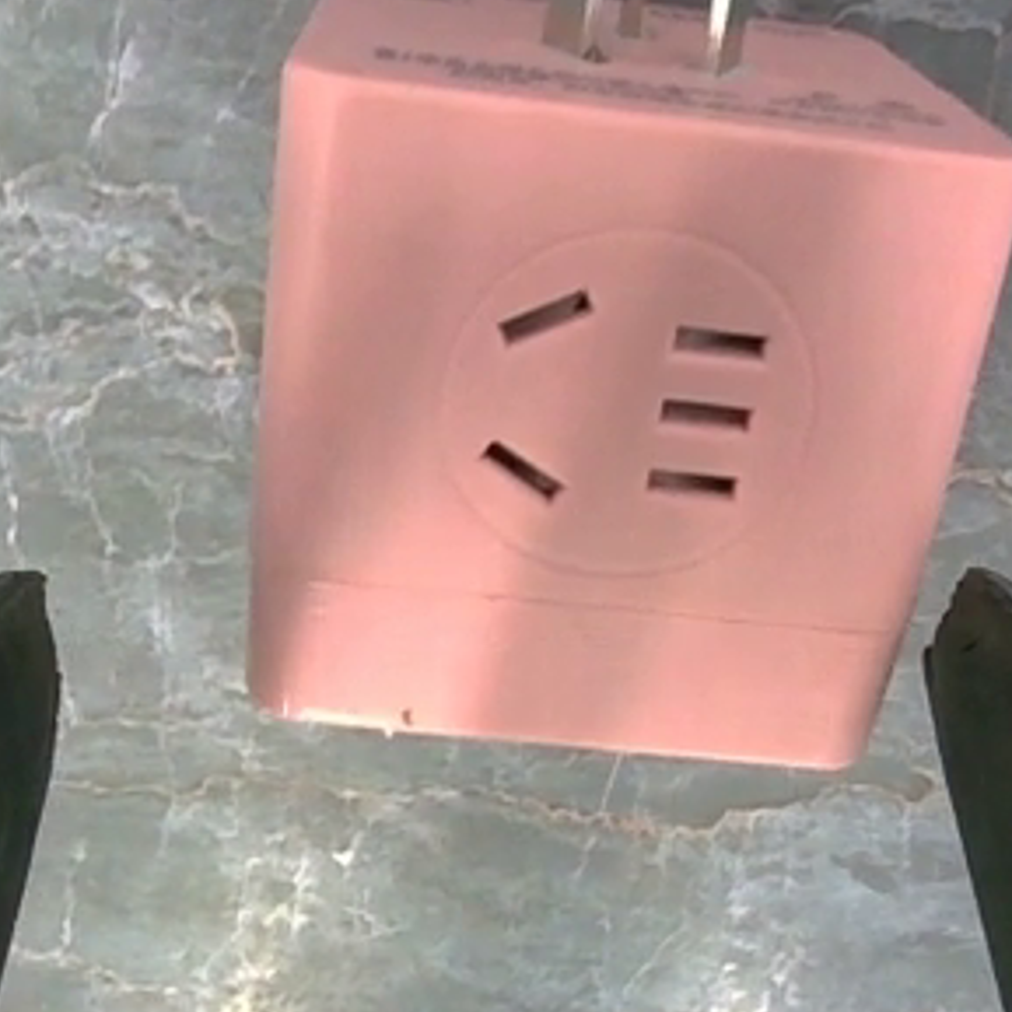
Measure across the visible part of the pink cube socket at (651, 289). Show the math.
Real span ≈ 5.8 cm
Edges: (271, 255), (989, 320)
Span in the image = √((989 − 271)² + (320 − 255)²) = 721 px
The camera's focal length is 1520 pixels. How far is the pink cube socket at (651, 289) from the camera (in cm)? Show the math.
Distance = focal length × real span / span in the image = 1520 × 5.8 / 721 = 12.2 cm
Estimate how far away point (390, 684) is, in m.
0.13
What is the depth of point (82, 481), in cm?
19.1
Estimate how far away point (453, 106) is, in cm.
11.4
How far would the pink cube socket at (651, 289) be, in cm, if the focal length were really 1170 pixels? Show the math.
Distance = focal length × real span / span in the image = 1170 × 5.8 / 721 = 9.4 cm
